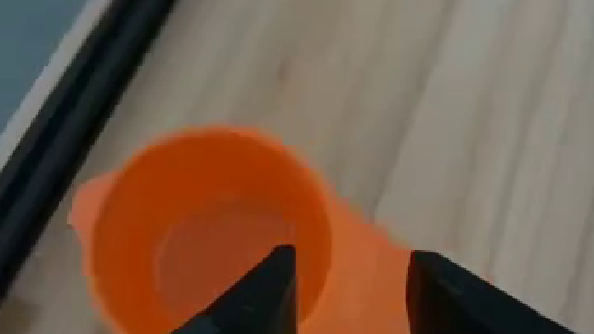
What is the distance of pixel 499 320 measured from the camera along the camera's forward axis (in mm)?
71

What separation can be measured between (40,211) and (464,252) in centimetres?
18.6

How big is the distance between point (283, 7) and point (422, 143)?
99mm

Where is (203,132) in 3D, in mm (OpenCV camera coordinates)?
(-34, -12, 194)

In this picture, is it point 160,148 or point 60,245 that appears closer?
point 160,148

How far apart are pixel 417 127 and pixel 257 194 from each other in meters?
0.085

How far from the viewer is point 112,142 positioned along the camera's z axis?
24.7 cm

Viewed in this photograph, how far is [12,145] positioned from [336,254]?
5.96 inches

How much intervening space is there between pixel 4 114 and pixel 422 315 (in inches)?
50.79

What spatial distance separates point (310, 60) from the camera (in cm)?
26.5

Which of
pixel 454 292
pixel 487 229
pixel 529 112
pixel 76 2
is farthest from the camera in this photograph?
pixel 76 2

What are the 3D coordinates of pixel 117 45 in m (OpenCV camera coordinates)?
(-0.083, -0.056, 0.250)

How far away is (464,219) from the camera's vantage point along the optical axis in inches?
9.41

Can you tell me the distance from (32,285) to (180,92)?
0.107m

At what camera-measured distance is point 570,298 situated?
22.8 cm

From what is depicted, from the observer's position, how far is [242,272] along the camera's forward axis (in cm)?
22.7

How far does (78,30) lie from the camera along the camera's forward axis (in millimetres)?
255

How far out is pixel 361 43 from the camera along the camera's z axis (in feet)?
0.883

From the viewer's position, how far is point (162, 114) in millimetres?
253

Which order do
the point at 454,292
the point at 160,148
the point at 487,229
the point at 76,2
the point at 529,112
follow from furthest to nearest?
the point at 76,2, the point at 529,112, the point at 487,229, the point at 160,148, the point at 454,292

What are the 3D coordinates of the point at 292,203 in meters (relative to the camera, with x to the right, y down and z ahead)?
(-0.002, 0.015, 0.218)

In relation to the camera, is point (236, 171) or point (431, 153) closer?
point (236, 171)

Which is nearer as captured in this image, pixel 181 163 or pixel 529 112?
pixel 181 163
